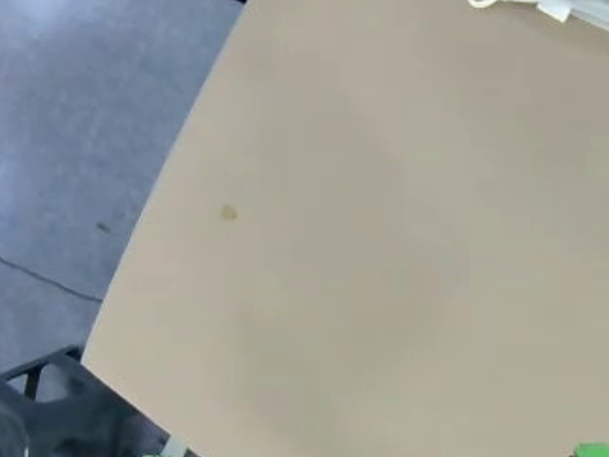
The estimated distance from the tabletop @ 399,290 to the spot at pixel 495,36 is 27.0 centimeters.
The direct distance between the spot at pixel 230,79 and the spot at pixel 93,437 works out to 142.5 centimeters.
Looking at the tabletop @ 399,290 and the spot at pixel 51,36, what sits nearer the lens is the tabletop @ 399,290.
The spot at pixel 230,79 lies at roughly 74.6 centimeters from the camera.
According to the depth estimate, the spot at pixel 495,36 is 64.0 centimeters from the camera.
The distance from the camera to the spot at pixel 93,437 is 183.5 centimeters.
